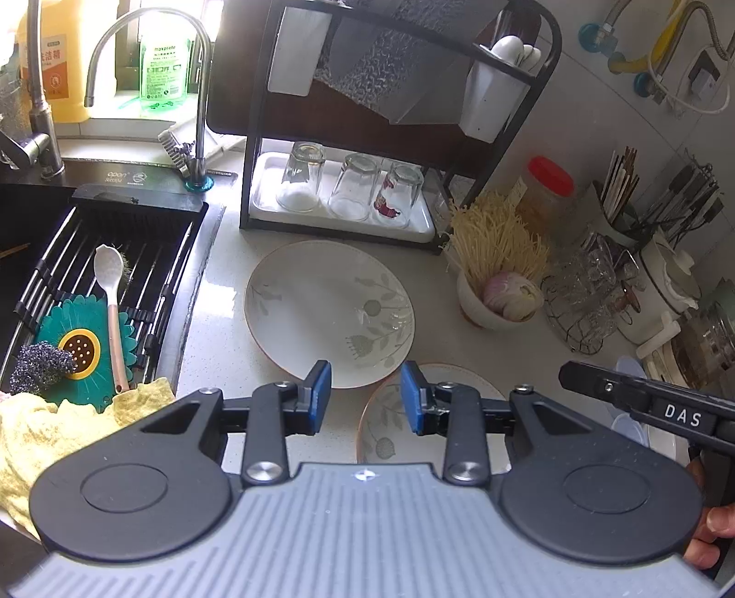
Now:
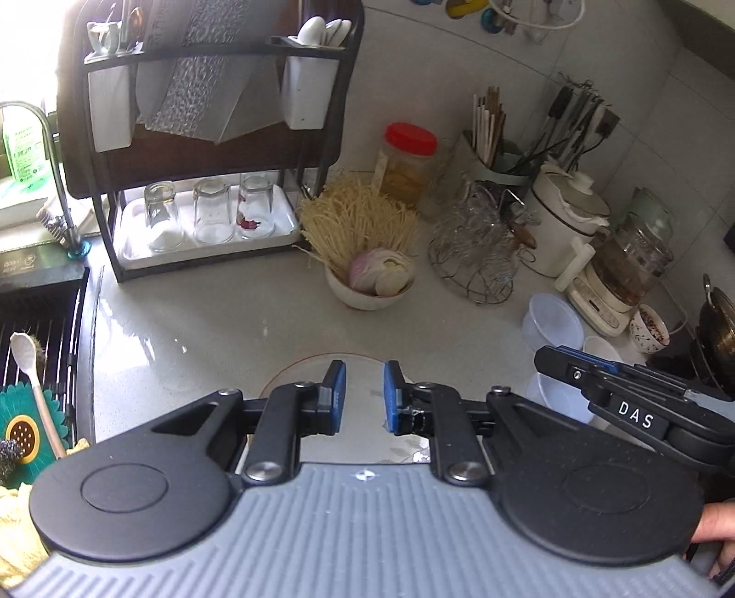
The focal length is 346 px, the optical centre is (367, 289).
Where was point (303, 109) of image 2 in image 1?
[482, 119]
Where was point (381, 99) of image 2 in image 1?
[532, 129]
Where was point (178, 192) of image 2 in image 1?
[328, 159]
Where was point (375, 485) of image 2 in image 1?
on the gripper
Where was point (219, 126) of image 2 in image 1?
[402, 108]
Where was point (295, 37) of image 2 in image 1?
[489, 48]
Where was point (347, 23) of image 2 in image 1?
[537, 52]
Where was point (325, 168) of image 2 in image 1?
[482, 182]
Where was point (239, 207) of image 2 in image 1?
[381, 192]
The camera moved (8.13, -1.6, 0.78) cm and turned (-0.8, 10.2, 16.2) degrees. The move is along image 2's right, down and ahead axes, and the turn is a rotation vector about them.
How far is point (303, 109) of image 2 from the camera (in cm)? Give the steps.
Match in image 1: (482, 119)
Lens distortion: too large to triangulate
Depth by eye ≈ 34.9 cm
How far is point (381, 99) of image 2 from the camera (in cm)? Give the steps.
Match in image 1: (532, 129)
Lens distortion: too large to triangulate
Depth by eye ≈ 52.1 cm
